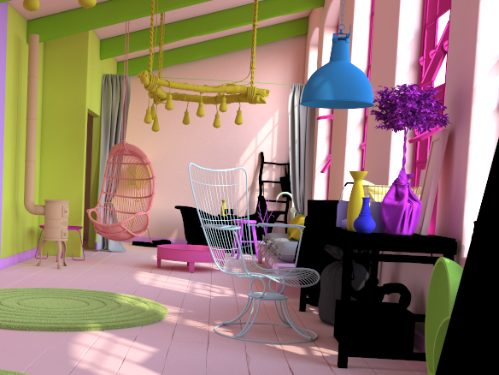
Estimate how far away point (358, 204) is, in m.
4.80
